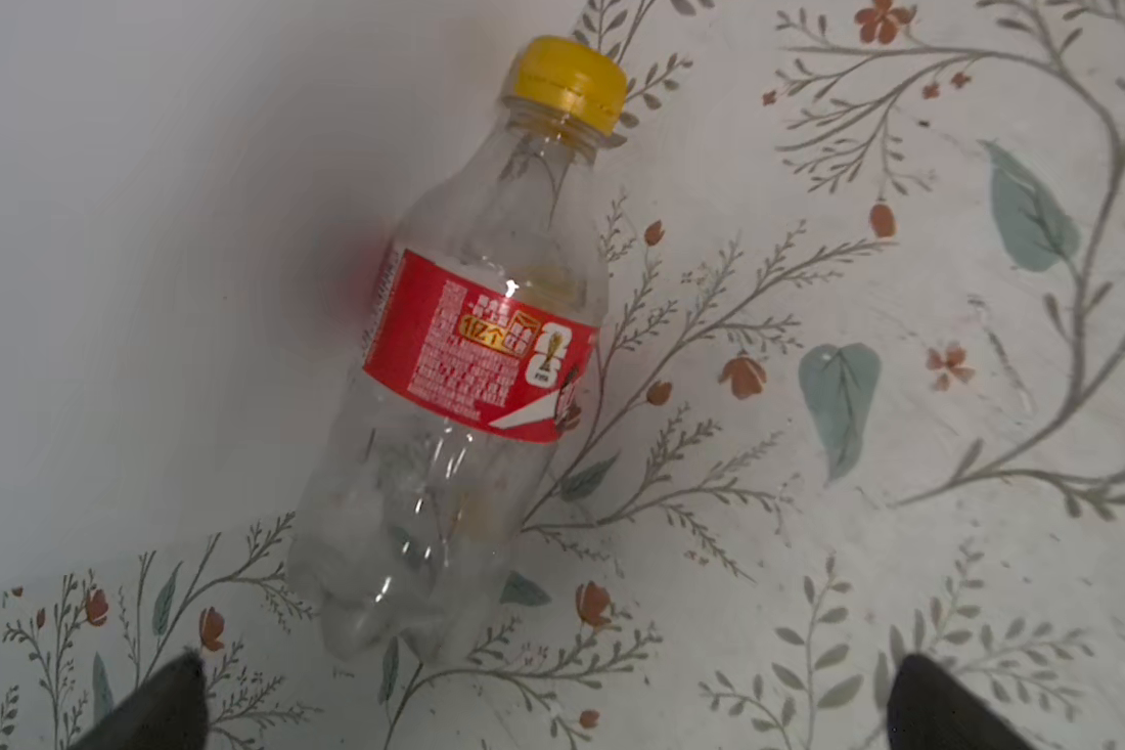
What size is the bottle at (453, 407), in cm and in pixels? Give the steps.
Real size ~ 15.5 cm
Edges: (369, 647), (581, 46)
Apparent size = sqrt((581 - 369)**2 + (647 - 46)**2) = 637 px
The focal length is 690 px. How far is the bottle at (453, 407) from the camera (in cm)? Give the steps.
Distance = focal length * real size / apparent size = 690 * 15.5 / 637 = 16.8 cm
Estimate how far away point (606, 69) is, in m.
0.177
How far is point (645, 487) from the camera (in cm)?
20.1
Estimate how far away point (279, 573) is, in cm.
26.0
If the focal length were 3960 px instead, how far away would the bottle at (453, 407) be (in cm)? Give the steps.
Distance = focal length * real size / apparent size = 3960 * 15.5 / 637 = 96.4 cm
